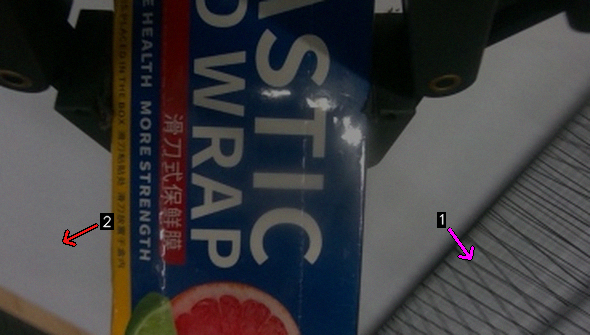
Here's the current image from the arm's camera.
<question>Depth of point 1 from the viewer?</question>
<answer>0.279m</answer>
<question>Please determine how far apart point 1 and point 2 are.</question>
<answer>0.336m</answer>
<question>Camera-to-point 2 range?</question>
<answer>0.294m</answer>
